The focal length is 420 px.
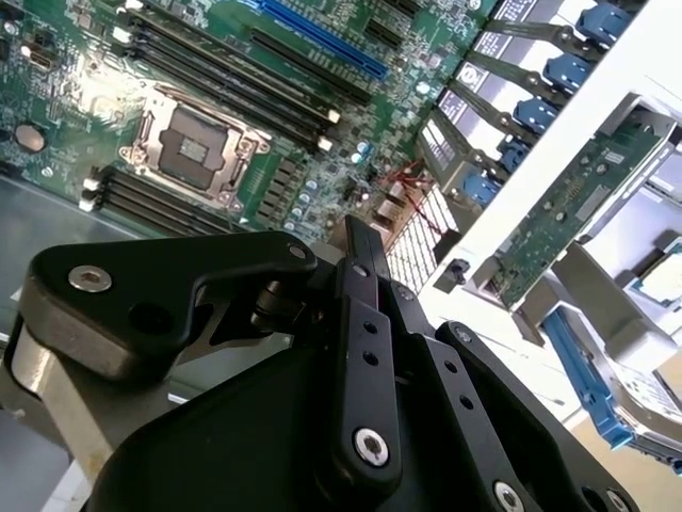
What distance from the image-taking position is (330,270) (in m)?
0.121

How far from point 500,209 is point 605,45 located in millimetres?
79

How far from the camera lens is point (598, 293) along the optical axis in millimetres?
304

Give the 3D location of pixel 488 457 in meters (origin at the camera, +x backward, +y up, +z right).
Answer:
(-0.069, -0.033, 0.025)

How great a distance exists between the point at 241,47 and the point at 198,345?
0.253m

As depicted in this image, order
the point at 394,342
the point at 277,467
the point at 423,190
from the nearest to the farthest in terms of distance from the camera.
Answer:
the point at 277,467 < the point at 394,342 < the point at 423,190

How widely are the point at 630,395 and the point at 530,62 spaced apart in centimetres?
25.1

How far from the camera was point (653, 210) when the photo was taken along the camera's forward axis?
35.4cm

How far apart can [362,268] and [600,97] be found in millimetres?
114

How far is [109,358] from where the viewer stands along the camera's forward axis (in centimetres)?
6.3

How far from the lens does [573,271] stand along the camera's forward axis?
33.7cm

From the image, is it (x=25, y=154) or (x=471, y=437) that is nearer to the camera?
(x=471, y=437)

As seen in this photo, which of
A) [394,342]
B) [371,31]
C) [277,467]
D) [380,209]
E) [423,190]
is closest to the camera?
[277,467]

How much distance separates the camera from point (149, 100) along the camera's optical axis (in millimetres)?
302

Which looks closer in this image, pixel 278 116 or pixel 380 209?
pixel 278 116

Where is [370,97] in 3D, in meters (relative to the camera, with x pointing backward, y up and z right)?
(-0.294, 0.110, 0.021)

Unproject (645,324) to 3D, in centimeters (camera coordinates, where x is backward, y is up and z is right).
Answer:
(-25.7, -4.3, 18.8)

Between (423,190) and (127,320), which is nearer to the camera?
(127,320)

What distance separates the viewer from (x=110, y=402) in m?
0.064

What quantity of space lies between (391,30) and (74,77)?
0.740 feet

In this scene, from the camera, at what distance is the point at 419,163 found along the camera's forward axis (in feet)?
1.017

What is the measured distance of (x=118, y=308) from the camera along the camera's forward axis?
0.220 ft

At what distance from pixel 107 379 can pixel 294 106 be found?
265 mm
